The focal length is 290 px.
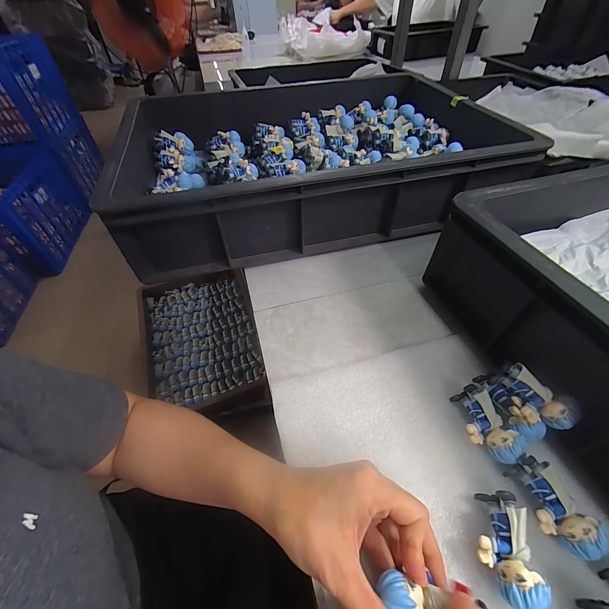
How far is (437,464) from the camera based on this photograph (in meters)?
0.24

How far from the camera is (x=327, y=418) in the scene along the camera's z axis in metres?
0.27

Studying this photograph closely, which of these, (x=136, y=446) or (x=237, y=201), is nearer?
(x=136, y=446)

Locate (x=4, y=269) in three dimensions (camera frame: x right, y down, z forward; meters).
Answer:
(-1.456, -0.168, 1.405)

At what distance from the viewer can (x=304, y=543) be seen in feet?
0.57

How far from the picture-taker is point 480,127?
495mm

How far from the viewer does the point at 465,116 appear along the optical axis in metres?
0.52

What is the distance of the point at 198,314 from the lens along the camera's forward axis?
111.9 centimetres

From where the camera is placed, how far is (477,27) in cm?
126.8

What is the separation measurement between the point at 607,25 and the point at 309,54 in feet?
3.76

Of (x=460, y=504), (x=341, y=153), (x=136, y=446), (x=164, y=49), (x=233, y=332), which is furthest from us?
(x=164, y=49)

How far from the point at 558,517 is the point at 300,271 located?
1.112ft

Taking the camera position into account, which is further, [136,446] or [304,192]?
[304,192]

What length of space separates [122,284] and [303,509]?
1941 millimetres

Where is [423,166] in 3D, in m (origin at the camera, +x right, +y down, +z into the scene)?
(0.148, -0.172, 0.361)

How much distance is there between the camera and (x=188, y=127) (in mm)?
665

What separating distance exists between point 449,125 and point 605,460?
55.4 centimetres

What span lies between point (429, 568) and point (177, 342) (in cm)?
101.2

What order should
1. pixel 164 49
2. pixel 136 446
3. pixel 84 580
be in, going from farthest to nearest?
1. pixel 164 49
2. pixel 136 446
3. pixel 84 580

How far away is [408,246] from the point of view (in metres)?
0.44

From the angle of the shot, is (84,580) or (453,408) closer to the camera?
(84,580)

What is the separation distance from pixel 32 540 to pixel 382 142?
650 millimetres

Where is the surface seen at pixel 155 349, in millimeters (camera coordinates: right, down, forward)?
(-529, 159, 1026)
